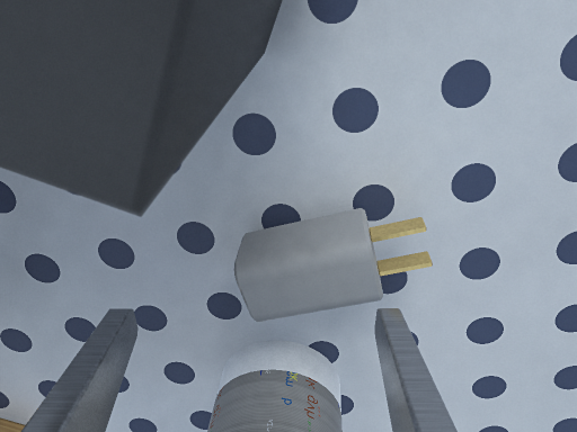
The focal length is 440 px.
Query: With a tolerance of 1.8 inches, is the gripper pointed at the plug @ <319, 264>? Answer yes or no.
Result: Yes
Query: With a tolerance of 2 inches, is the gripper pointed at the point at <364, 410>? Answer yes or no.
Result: No
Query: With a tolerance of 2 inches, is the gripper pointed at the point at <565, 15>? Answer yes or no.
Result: No
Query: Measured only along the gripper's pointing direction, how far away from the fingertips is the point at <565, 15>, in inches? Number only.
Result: 1.3
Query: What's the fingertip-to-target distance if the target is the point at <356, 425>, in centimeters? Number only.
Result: 10.6
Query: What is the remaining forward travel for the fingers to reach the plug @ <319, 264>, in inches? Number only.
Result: 0.4
